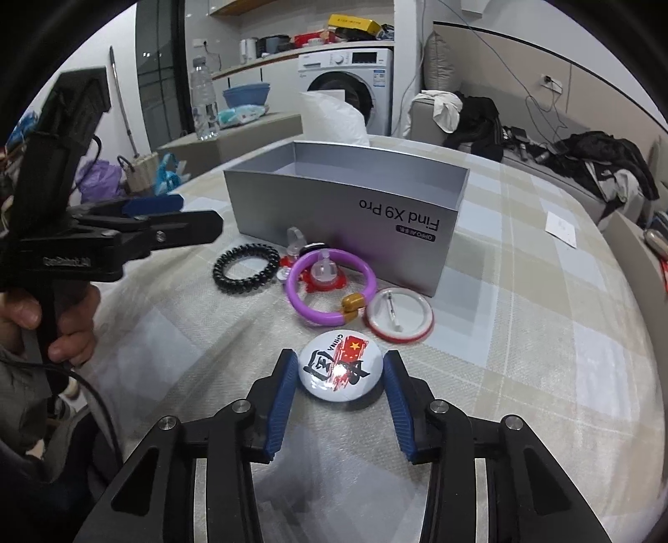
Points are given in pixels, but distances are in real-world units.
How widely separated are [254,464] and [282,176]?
17.1 centimetres

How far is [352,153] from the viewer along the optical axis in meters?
0.222

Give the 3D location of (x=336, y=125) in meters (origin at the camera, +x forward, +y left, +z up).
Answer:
(0.414, 0.009, 0.310)

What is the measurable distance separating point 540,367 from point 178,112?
8.842 feet

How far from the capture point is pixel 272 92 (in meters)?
1.401

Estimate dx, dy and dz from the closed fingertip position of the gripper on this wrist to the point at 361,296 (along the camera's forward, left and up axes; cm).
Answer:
(1.5, -1.0, 3.3)

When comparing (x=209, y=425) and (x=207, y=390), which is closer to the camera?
(x=209, y=425)

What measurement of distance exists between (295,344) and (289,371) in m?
0.039

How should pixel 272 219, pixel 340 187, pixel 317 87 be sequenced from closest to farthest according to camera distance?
pixel 340 187
pixel 272 219
pixel 317 87

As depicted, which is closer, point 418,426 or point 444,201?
point 418,426

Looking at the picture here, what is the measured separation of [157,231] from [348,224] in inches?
4.43

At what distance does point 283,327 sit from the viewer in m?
0.150

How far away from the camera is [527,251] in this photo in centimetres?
20.5

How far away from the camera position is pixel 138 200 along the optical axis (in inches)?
6.20

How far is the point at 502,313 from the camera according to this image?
0.501ft

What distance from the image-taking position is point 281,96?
1.397 m

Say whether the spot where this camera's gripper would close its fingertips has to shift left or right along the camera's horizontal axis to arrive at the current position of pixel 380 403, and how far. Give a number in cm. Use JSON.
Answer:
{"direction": "right", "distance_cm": 1.8}

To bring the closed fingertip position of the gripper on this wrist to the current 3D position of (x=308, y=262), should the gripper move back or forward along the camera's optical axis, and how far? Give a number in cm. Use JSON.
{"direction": "forward", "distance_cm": 3.0}

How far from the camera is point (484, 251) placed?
20.3cm

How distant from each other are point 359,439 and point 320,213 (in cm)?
13.6

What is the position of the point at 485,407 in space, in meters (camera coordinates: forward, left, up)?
(0.108, -0.075, -0.061)

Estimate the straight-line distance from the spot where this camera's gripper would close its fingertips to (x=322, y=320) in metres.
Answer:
0.027

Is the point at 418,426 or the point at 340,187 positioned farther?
the point at 340,187

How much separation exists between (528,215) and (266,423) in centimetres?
36.2

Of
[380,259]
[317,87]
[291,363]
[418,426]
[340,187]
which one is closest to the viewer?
[418,426]

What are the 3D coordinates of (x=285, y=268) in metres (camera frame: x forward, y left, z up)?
(0.183, 0.041, 0.016)

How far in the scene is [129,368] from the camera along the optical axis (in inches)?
4.78
